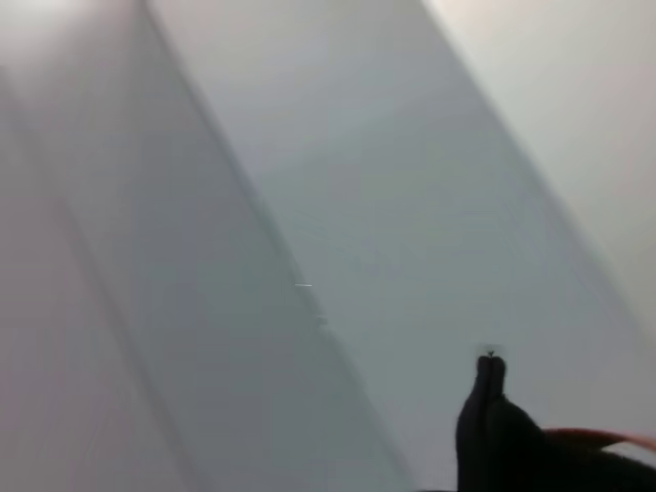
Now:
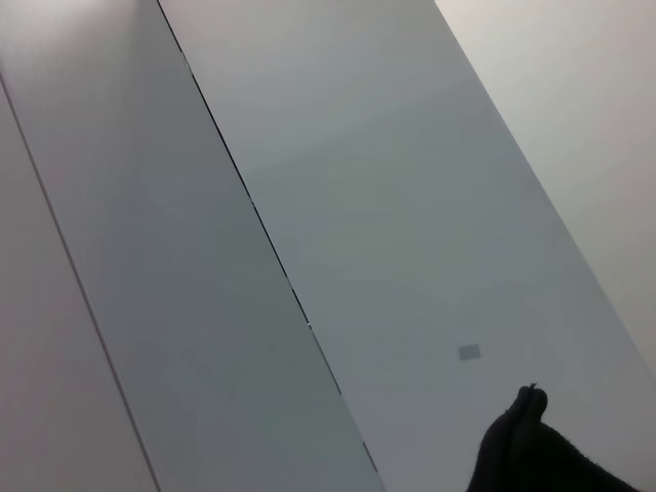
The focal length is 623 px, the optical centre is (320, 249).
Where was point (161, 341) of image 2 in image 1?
[185, 357]
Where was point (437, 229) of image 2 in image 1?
[446, 231]
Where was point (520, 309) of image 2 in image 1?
[532, 307]
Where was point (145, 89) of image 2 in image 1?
[153, 106]
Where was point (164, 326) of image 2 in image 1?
[186, 342]
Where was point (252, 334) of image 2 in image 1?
[270, 344]
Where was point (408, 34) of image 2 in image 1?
[410, 39]
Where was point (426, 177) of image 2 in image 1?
[434, 181]
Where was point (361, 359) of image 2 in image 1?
[377, 362]
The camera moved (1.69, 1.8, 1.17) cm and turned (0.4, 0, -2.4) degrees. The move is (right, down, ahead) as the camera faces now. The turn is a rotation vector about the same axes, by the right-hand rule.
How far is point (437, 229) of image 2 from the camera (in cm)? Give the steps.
Same point in image 1: (446, 231)
Lens distortion: small
Without the rotation = (446, 231) rotated by (-0.4, 0, 2.4) degrees = (447, 241)
Parallax in y = 241 - 229 = 12 px
Pixels from centre = 241 - 249 = -8 px
Depth = (focal length * move down - pixels from centre * move ahead) / parallax = (623 * 1.8 - (-8) * 1.17) / 12 = (1121.4 - (-9.36)) / 12 = 1130.76 / 12 = 94.2 cm
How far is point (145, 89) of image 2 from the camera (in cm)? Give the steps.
Same point in image 1: (153, 106)
Lens distortion: small
Without the rotation = (153, 106) rotated by (-0.4, 0, 2.4) degrees = (159, 104)
Parallax in y = 104 - 89 = 15 px
Pixels from centre = 104 - 249 = -145 px
Depth = (focal length * move down - pixels from centre * move ahead) / parallax = (623 * 1.8 - (-145) * 1.17) / 15 = (1121.4 - (-169.65)) / 15 = 1291.05 / 15 = 86.1 cm
